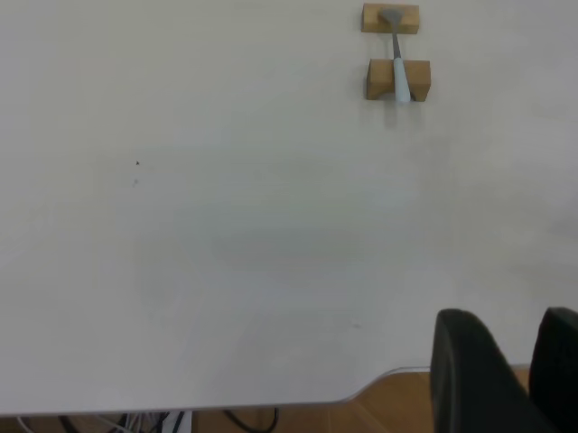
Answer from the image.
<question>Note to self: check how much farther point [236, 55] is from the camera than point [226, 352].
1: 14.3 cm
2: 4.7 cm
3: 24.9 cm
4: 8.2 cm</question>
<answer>1</answer>
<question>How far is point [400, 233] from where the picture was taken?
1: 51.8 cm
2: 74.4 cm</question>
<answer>1</answer>
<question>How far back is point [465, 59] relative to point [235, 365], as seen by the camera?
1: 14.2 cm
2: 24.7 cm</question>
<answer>1</answer>
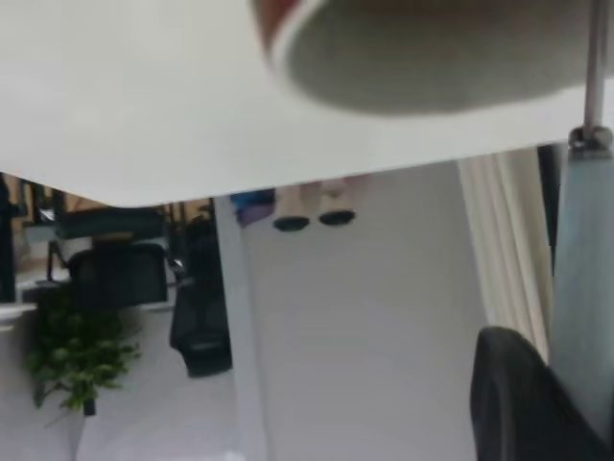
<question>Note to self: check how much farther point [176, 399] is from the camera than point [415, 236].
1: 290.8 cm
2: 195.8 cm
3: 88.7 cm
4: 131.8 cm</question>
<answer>4</answer>
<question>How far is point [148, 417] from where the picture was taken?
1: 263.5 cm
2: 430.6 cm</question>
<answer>1</answer>
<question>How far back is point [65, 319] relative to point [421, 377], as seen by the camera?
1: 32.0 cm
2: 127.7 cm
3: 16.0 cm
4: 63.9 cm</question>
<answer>2</answer>
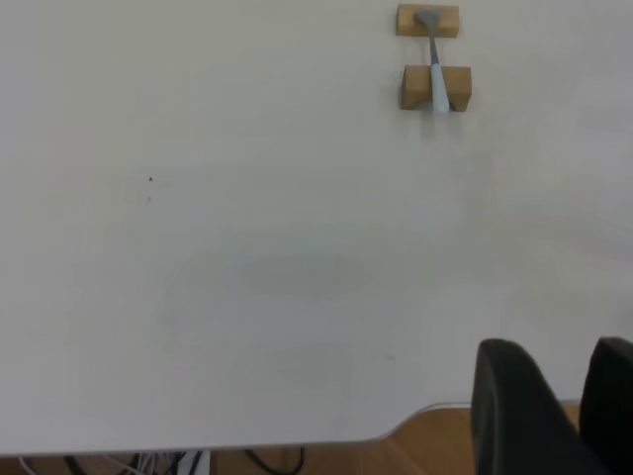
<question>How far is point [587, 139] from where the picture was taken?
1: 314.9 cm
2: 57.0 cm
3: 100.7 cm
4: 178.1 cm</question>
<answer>2</answer>
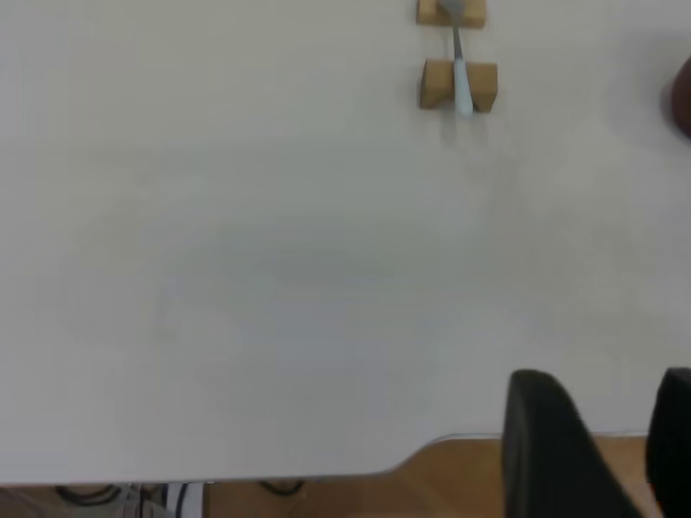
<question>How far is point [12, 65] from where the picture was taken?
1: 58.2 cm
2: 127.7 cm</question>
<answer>1</answer>
